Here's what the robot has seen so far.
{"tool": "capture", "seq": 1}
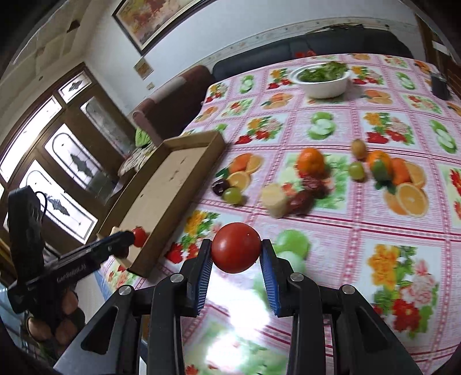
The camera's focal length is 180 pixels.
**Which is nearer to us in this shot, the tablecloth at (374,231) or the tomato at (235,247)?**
The tomato

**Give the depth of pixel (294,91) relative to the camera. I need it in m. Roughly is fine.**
0.38 m

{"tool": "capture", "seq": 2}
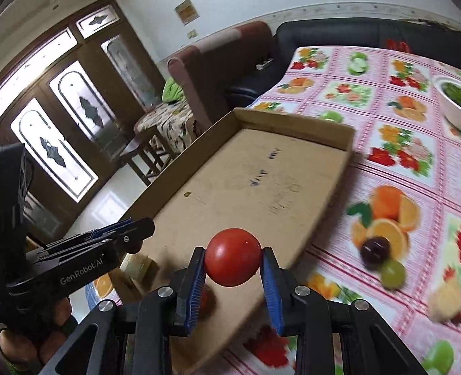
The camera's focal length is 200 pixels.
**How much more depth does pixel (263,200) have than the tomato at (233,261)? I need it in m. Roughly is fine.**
0.12 m

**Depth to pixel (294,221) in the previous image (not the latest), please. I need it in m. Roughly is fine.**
0.19 m

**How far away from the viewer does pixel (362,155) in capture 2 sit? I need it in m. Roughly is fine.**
0.22 m

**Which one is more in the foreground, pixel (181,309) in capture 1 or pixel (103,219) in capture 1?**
Pixel (181,309) in capture 1

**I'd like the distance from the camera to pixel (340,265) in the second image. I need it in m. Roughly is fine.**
0.15 m

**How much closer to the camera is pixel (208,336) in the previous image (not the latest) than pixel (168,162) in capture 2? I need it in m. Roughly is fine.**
1.75 m

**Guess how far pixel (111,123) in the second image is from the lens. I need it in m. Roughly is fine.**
2.54 m

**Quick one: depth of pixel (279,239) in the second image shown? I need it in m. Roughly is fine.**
0.19 m

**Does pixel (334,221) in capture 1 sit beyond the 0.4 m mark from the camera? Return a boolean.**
False

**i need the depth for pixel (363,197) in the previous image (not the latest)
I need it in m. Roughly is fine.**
0.16 m

